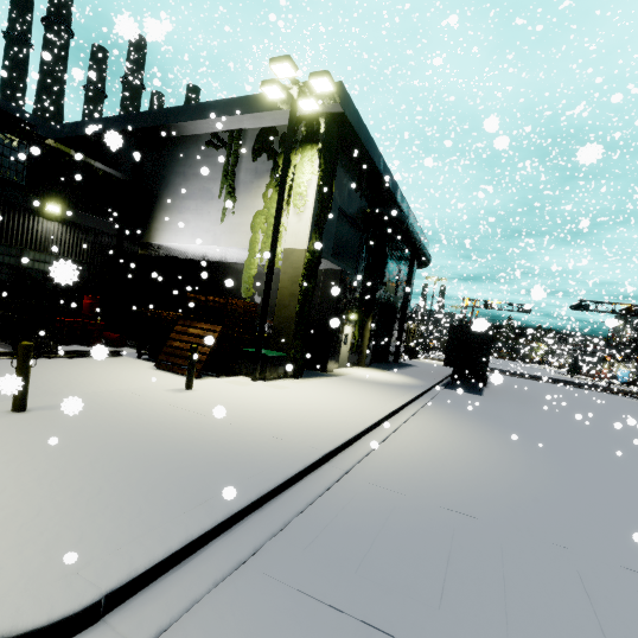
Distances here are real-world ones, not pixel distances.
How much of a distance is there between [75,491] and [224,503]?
1.61 meters

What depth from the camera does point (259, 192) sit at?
16.0 meters

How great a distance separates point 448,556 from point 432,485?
2.22 metres

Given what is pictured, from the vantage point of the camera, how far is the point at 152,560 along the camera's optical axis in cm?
302

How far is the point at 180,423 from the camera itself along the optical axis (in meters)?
6.85

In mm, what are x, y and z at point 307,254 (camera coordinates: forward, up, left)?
(14349, 2383, 446)

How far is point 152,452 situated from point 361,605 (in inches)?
138

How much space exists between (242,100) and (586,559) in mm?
16984

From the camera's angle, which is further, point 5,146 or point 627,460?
point 5,146

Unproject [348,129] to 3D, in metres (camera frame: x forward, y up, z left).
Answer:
(15.42, 7.36, -1.10)

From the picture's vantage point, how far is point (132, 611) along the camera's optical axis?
2.71 metres

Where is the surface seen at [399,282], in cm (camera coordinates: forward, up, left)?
(3065, 280, -629)

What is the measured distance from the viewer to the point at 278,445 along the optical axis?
6520 mm

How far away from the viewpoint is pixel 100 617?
8.49 feet

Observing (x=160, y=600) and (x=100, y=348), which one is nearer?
(x=160, y=600)

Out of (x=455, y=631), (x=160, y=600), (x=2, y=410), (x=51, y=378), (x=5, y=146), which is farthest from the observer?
(x=5, y=146)

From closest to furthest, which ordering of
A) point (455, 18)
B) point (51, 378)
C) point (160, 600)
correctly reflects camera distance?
point (160, 600)
point (455, 18)
point (51, 378)

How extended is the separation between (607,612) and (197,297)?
44.0 feet

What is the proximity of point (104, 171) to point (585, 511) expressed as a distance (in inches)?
781

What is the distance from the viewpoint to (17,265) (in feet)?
46.0

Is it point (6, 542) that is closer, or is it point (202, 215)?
point (6, 542)

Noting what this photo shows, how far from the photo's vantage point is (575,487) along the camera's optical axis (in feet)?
25.3

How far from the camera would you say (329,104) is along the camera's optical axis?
45.6 ft
